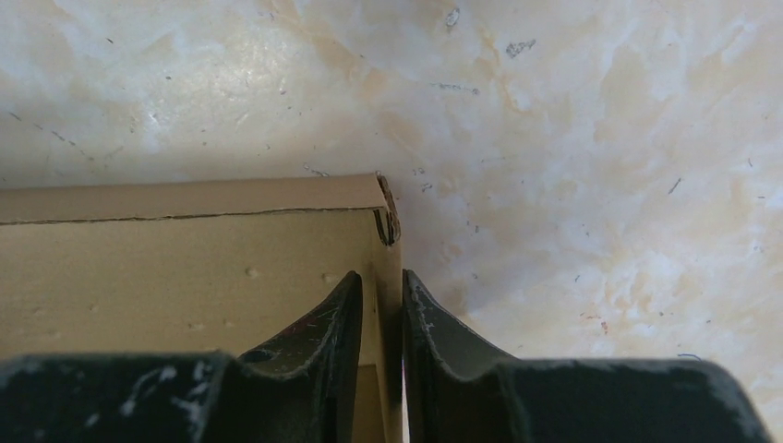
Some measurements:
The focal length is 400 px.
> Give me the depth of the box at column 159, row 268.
147mm
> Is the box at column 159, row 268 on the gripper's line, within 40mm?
Nope
